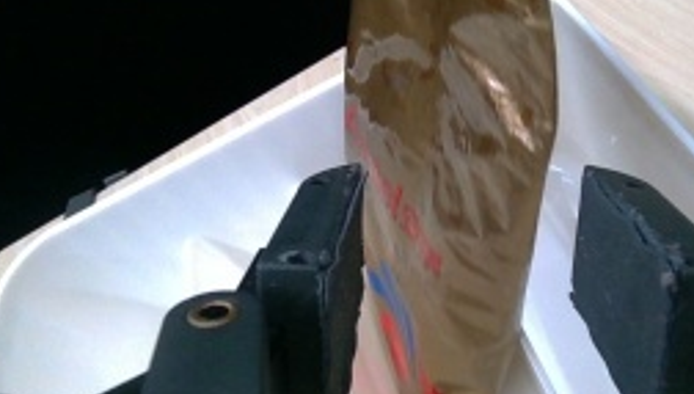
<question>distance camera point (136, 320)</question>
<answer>It's roughly 11.1 inches from the lens.</answer>
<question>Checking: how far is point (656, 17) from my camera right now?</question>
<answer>The depth is 11.6 inches.</answer>
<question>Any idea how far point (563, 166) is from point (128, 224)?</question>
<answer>It's about 7.3 inches.</answer>
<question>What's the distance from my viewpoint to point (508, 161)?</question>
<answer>3.9 inches from the camera.</answer>
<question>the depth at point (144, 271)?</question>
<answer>Its depth is about 10.6 inches.</answer>
